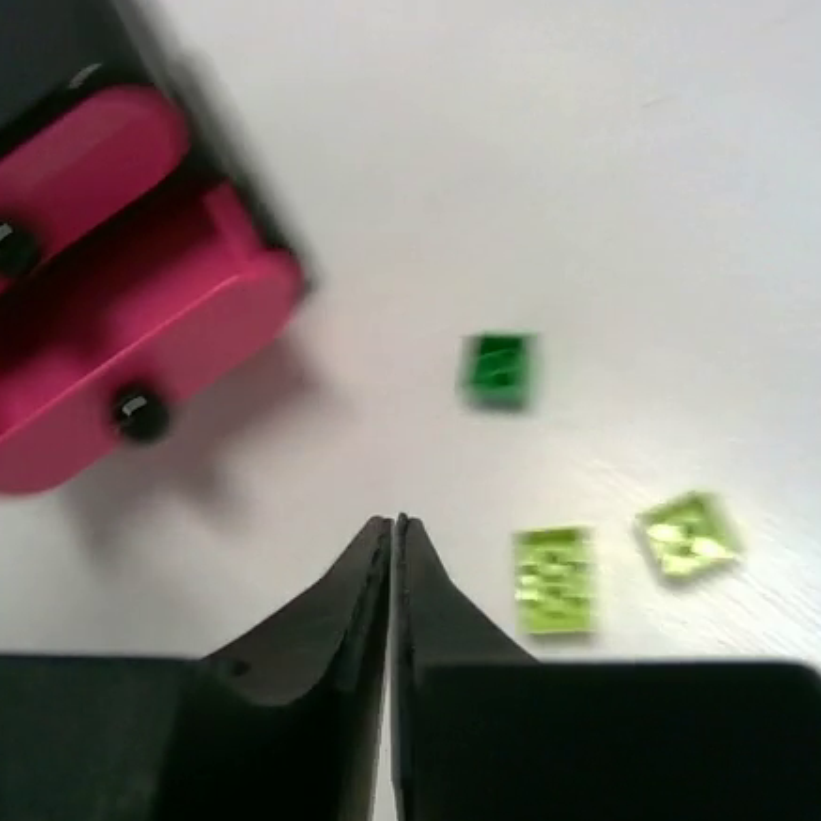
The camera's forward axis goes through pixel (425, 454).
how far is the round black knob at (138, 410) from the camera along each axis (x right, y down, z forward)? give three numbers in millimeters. (-130, -20, 333)
